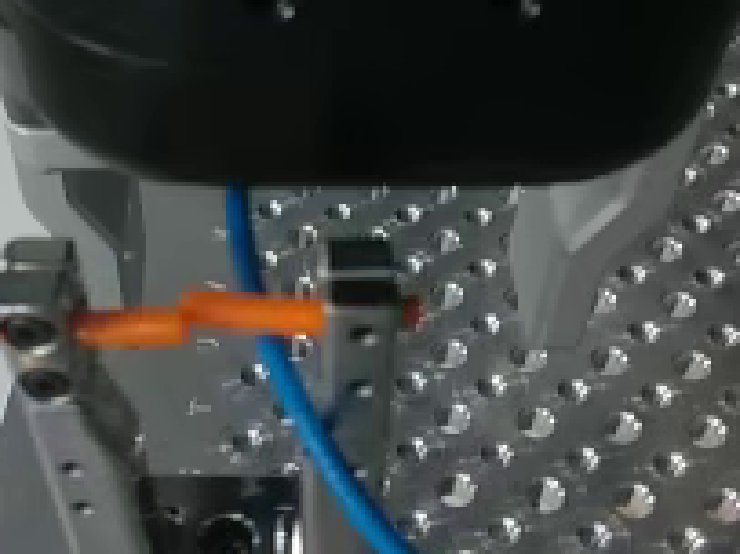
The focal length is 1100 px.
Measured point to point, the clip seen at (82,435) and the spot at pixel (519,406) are 19 cm apart.
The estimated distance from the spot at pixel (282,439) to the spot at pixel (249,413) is 1 cm.
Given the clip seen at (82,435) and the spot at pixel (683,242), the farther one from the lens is the spot at pixel (683,242).
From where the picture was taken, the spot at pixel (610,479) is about 27 cm away.
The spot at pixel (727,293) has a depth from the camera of 31 cm.
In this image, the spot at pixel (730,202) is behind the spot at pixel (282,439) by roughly 6 cm.
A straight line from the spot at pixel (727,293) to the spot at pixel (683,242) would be 2 cm long.
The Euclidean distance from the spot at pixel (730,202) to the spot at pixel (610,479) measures 11 cm.
